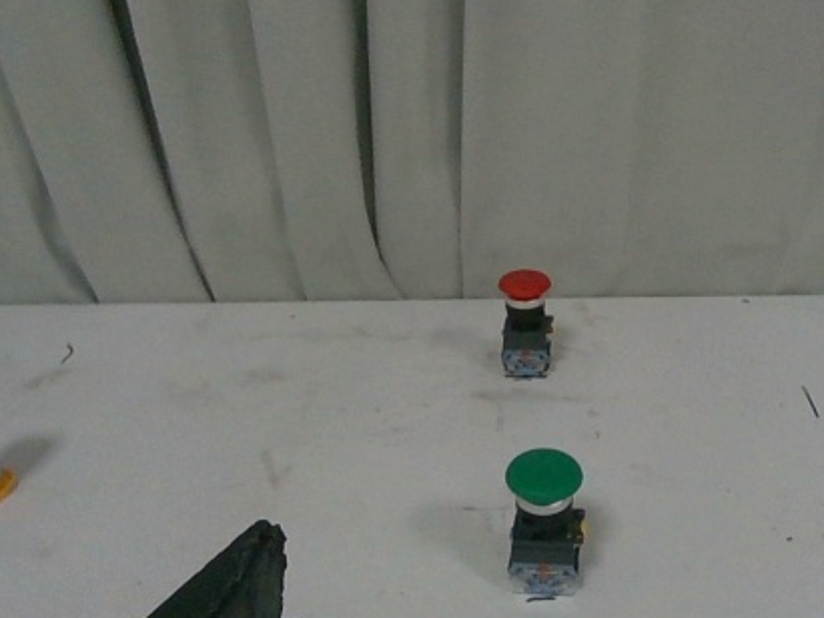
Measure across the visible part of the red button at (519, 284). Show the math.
Physical span ≈ 3.6 cm
Edges: (500, 284), (550, 284)
Span in the image = 550 - 500 = 50 px
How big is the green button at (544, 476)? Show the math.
Physical span ≈ 3.8 cm
Edges: (506, 476), (582, 476)
Span in the image = 582 - 506 = 76 px
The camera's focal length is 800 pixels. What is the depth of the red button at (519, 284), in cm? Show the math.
Distance from the camera = focal length × physical span / span in the image = 800 × 3.6 / 50 = 57.6 cm
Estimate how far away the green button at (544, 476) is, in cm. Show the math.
Distance from the camera = focal length × physical span / span in the image = 800 × 3.8 / 76 = 40.0 cm
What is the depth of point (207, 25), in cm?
57.4
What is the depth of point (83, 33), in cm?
57.4
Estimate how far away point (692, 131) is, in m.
0.61
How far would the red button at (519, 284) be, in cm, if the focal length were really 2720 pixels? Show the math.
Distance from the camera = focal length × physical span / span in the image = 2720 × 3.6 / 50 = 195.8 cm
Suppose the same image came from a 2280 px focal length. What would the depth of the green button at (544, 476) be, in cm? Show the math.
Distance from the camera = focal length × physical span / span in the image = 2280 × 3.8 / 76 = 114.0 cm
